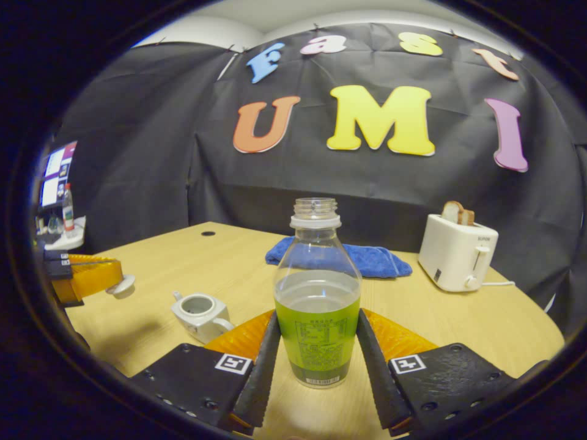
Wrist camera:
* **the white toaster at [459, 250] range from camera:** 0.274 m.
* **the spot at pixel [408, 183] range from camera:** 0.499 m.
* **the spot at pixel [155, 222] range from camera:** 0.858 m.
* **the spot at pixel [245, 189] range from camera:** 0.789 m.
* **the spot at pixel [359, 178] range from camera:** 0.574 m.
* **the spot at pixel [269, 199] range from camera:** 0.742 m.
